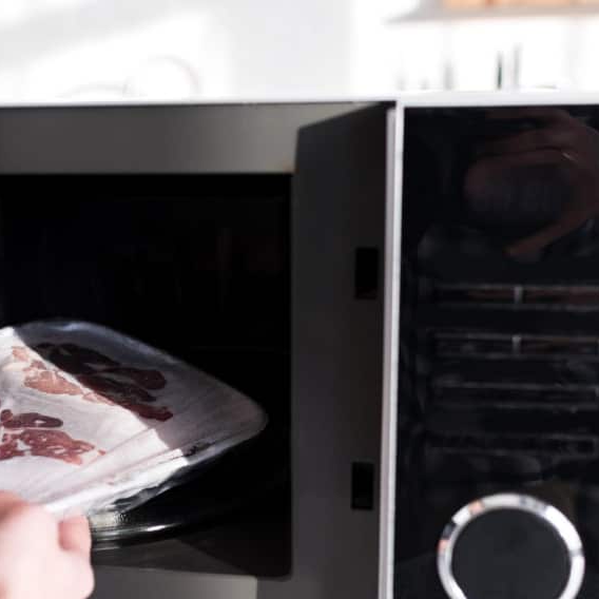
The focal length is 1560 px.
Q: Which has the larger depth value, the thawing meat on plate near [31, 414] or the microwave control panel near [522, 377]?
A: The thawing meat on plate.
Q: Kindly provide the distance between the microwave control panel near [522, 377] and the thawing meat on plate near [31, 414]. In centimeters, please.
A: 29.5 cm.
